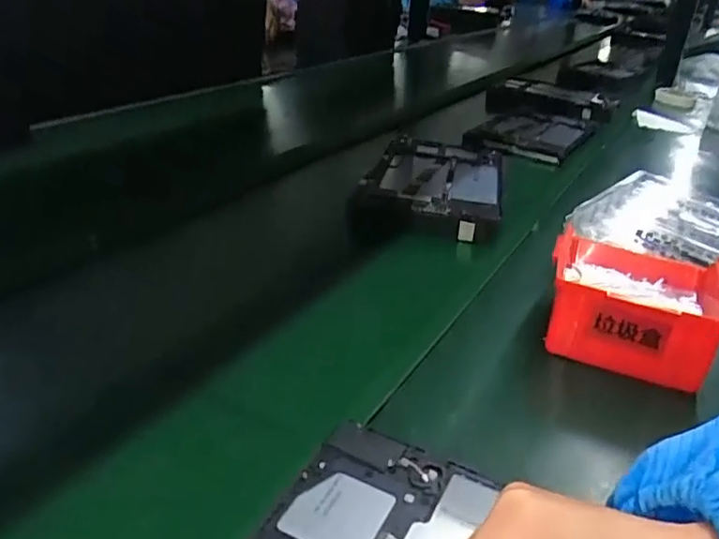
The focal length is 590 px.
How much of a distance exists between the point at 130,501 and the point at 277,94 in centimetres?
84.9

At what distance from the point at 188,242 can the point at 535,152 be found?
19.65 inches

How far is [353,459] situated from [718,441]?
0.176 metres

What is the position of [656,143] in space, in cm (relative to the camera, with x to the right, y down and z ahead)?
(53.0, -22.5, 100.2)

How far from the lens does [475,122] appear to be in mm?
1112

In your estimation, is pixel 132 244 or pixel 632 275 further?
pixel 132 244

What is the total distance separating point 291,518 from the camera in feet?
0.907

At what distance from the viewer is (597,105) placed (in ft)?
3.608

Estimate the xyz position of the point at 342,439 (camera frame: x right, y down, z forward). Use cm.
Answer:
(-0.8, 9.0, 31.6)

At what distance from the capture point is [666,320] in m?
0.384

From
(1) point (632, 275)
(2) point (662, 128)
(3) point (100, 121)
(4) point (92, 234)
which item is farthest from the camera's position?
(2) point (662, 128)

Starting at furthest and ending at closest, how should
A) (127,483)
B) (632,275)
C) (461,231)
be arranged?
(461,231) → (632,275) → (127,483)

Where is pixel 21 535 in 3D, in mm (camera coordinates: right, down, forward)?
(-167, 133, 312)

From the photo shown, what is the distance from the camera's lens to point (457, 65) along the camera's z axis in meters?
1.552

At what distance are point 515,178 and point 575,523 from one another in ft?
2.059

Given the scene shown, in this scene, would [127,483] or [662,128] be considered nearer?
[127,483]

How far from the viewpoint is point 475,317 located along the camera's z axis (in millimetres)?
476

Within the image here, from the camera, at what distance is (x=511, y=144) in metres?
0.860

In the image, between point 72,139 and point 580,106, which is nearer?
point 72,139

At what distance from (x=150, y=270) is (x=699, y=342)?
59.6 centimetres

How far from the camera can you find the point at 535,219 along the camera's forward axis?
657 millimetres

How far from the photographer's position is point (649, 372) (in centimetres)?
40.5

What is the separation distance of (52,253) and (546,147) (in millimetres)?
666
